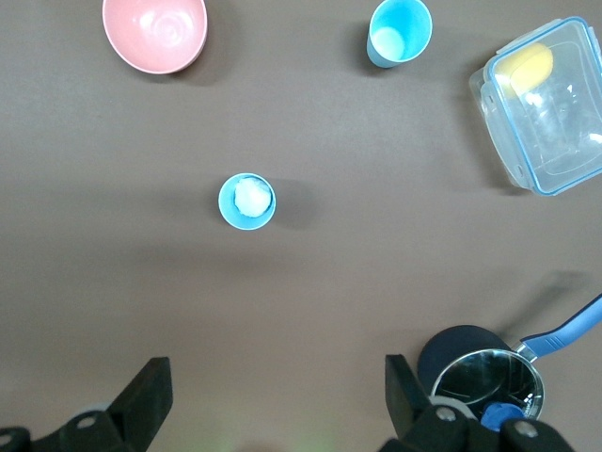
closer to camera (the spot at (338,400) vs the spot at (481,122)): spot at (481,122)
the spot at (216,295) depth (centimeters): 60.1
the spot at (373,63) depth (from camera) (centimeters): 52.7
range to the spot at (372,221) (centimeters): 57.5
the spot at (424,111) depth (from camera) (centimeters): 54.1
